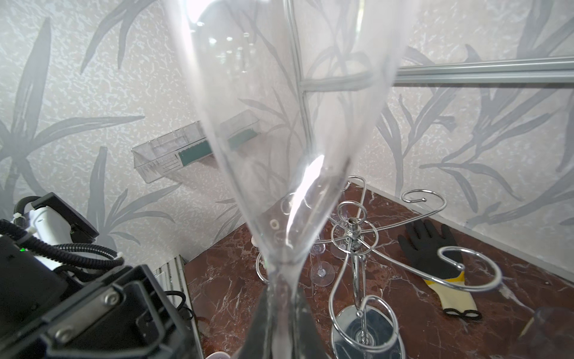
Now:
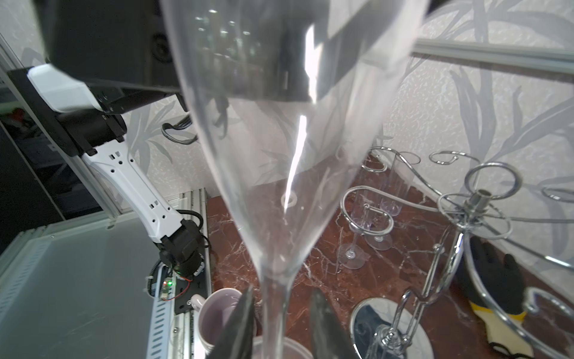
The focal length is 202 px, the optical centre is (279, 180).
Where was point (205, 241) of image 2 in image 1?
[189, 312]
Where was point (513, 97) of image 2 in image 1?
[400, 103]
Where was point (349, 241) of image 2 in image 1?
[318, 260]
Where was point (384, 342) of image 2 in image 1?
[362, 345]
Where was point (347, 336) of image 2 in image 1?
on the gripper
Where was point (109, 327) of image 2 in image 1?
out of view
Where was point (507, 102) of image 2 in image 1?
[397, 107]
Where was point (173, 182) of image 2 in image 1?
[146, 261]
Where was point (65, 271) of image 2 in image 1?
out of view
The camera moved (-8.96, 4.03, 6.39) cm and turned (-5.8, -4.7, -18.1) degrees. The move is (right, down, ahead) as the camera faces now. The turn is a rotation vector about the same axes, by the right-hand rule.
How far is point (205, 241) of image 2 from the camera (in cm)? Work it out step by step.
Match in image 1: (189, 312)
Lens distortion: small, but non-square pixels can throw off triangulation
Depth ≈ 58.4 cm
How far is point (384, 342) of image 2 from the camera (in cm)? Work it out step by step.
Match in image 1: (362, 345)
Lens distortion: small, but non-square pixels can throw off triangulation
Depth ≈ 36.5 cm
